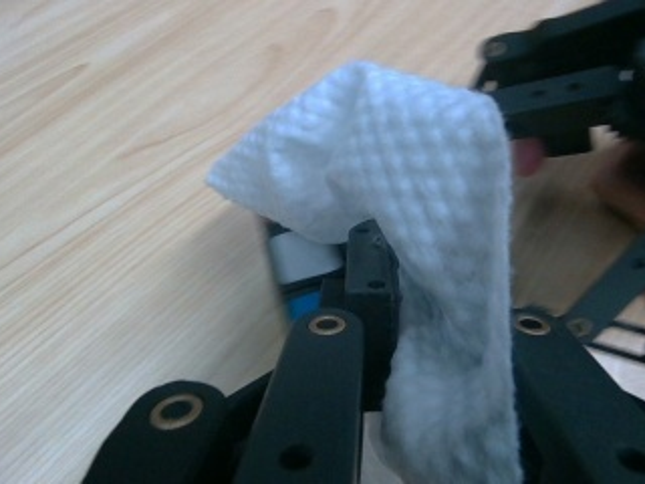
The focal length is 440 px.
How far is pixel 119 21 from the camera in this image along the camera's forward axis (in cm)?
23.7

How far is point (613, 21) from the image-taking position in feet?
0.388

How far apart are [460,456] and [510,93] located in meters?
0.113

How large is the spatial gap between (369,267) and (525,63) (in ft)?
0.318

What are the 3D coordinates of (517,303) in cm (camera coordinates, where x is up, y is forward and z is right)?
(-2.5, 16.7, 7.8)

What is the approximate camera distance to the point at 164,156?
198 mm

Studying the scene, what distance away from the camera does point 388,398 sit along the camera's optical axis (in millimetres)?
78

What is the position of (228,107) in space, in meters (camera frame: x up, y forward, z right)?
(0.063, 0.211, -0.044)

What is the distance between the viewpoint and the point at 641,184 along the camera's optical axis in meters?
0.153

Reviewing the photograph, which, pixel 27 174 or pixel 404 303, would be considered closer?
pixel 404 303

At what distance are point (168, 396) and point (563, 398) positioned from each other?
2.14 inches

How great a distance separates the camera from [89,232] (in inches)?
7.12

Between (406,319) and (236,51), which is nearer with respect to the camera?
(406,319)

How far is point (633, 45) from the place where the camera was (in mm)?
121

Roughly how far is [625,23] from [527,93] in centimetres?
3.2

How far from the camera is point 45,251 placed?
0.177 meters

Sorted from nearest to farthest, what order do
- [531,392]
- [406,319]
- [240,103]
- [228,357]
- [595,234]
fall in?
[531,392], [406,319], [228,357], [595,234], [240,103]

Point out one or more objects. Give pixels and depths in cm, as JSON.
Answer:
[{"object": "white wipe", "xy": [420, 202], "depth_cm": 7.8}]
